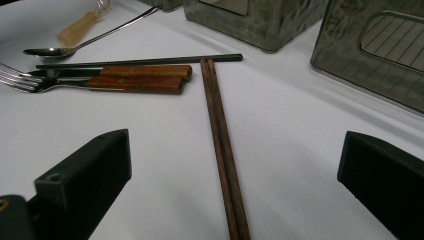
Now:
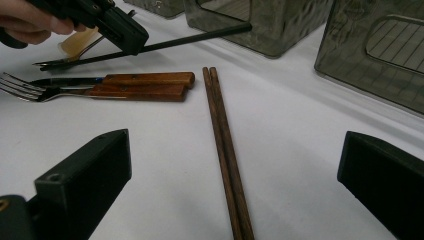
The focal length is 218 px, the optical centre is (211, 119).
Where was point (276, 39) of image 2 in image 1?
[273, 34]
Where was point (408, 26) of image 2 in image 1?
[404, 23]
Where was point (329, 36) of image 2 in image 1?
[325, 31]
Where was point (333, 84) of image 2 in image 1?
[328, 79]
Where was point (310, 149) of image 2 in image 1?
[304, 142]
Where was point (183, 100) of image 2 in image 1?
[180, 93]
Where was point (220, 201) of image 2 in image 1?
[215, 191]
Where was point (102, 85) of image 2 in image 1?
[99, 77]
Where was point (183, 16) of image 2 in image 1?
[181, 9]
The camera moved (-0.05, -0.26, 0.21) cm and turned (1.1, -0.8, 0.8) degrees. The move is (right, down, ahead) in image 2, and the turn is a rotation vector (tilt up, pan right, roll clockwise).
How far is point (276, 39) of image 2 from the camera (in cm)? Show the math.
Match in image 1: (273, 34)
Lens distortion: small
Without the rotation = (273, 34) rotated by (-1.1, 0.8, -0.8) degrees = (275, 38)
Shift in x = 275 - 276 = -1 px, too small to triangulate
Depth by eye ≈ 21.5 cm
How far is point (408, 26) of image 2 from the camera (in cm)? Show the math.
Match in image 1: (404, 23)
Lens distortion: small
Without the rotation = (404, 23) rotated by (-1.1, 0.8, -0.8) degrees = (406, 24)
Shift in x = 406 - 408 = -2 px, too small to triangulate
Depth by eye ≈ 14.3 cm
